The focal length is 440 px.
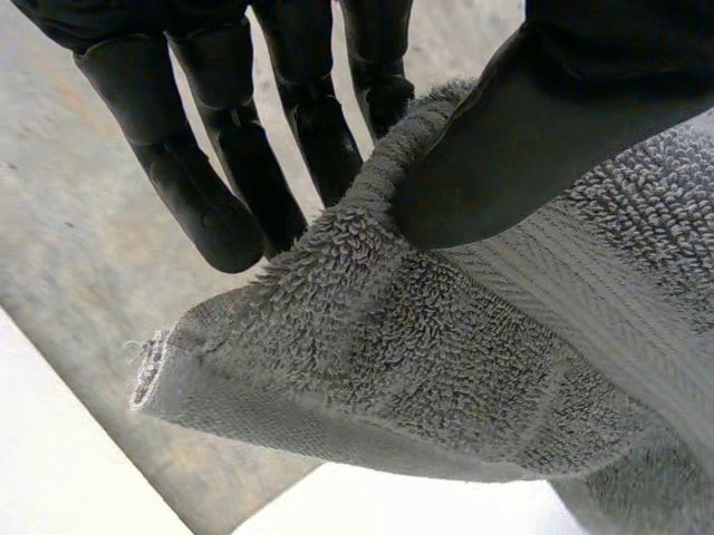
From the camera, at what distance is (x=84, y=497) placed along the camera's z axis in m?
0.480

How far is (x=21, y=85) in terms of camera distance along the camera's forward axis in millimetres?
526

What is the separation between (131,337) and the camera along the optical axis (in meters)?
0.576

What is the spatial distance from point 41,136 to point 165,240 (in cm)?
18.9

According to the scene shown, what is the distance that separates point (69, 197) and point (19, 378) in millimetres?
227

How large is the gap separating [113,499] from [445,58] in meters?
0.718

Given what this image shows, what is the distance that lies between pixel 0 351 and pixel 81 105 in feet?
1.034

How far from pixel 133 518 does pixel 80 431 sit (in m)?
0.125

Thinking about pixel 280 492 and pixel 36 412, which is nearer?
pixel 36 412

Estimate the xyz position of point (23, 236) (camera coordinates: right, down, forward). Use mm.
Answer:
(-417, -43, 541)

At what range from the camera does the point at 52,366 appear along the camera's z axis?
0.559 metres

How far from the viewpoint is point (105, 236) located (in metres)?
0.557

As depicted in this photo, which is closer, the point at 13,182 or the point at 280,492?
the point at 13,182

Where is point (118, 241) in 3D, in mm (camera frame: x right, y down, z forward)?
(-308, -39, 561)

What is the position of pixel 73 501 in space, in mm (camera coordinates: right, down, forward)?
(-308, 249, 469)

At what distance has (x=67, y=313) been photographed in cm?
55.8

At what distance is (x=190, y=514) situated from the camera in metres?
0.613

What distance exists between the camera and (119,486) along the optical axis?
21.04 inches

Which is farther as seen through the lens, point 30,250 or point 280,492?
point 280,492

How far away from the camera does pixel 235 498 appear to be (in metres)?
0.625

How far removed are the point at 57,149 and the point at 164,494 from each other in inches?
18.77
